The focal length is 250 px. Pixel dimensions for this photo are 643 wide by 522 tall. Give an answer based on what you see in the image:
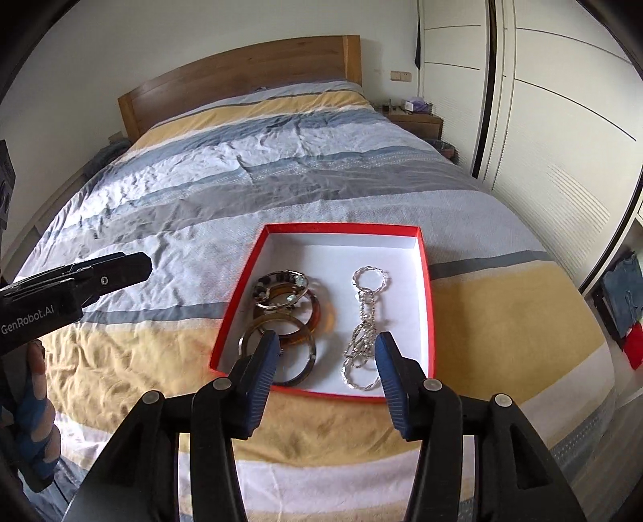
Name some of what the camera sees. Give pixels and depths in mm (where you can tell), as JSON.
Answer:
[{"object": "wooden headboard", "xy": [241, 76], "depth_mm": 1228}, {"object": "bangles", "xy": [281, 297]}, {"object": "nightstand", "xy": [414, 117], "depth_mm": 1339}]

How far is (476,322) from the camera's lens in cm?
23.9

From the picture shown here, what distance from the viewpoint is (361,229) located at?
0.311 m

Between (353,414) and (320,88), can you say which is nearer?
(353,414)

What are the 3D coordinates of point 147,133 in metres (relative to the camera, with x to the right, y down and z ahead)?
(-1.155, -0.898, 1.085)

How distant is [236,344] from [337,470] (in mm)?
164

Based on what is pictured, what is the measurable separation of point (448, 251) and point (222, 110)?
1.423 metres

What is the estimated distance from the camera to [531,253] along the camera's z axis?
0.309 m

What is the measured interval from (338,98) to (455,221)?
3.864ft

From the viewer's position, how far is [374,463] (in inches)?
6.36

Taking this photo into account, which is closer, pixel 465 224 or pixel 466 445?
pixel 466 445

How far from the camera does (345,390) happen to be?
216mm

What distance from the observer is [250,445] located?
0.177 metres

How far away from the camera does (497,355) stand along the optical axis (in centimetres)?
20.9

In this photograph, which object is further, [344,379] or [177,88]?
[177,88]

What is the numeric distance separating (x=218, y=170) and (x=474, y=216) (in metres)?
0.628

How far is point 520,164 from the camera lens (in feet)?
2.713

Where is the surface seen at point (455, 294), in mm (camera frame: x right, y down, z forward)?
(153, 25, 268)
